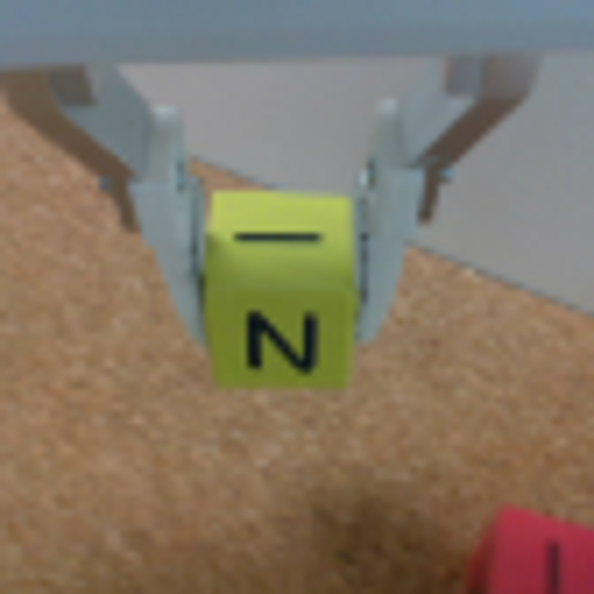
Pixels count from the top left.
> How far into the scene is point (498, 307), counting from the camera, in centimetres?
33.8 centimetres
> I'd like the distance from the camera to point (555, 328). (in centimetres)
33.4 centimetres
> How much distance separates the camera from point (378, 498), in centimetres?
26.7 centimetres
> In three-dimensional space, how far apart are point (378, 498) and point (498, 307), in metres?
0.116 metres
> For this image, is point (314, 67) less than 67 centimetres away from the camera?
yep
